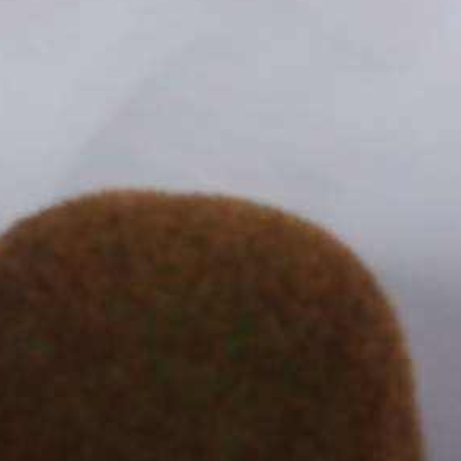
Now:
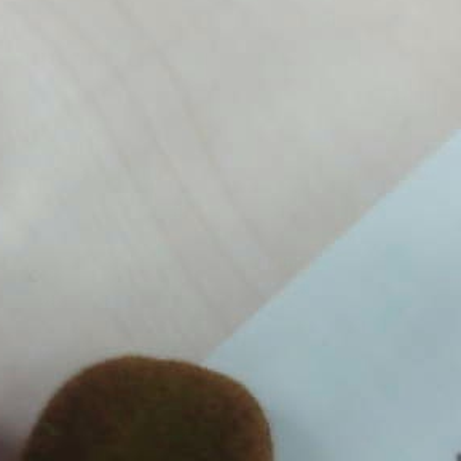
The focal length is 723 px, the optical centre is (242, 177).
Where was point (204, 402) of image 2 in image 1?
moved
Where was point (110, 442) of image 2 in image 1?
moved
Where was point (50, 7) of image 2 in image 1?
out of view
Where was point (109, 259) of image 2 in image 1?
out of view
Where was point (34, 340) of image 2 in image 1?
out of view
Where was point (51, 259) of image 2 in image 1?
out of view
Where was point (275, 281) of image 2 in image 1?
out of view
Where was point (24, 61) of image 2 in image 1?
out of view
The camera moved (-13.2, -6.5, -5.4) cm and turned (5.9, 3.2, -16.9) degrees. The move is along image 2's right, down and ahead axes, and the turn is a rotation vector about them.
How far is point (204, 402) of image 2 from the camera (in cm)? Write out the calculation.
Match in image 1: it moved, so can't triangulate
Depth by eye ≈ 15.2 cm
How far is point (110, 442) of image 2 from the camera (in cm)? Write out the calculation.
Match in image 1: it moved, so can't triangulate
Depth by eye ≈ 14.7 cm
